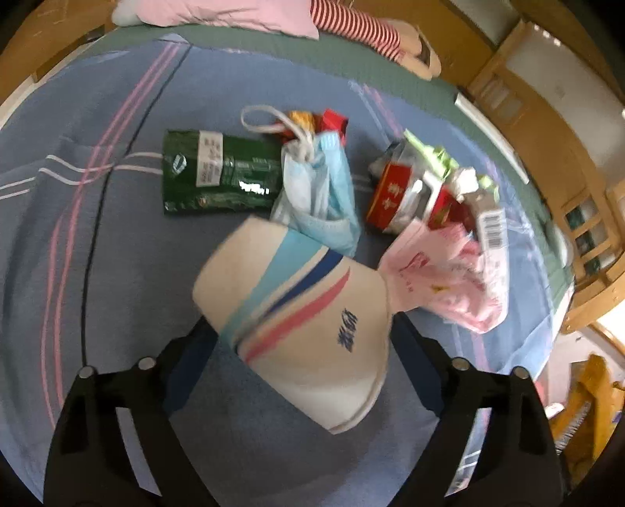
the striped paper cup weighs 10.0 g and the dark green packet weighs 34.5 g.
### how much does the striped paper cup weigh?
10.0 g

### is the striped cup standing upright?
no, it's lying on its side.

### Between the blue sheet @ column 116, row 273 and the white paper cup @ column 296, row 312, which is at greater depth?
blue sheet

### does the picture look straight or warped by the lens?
warped, like a fisheye lens

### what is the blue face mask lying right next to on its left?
it's next to a dark green packet.

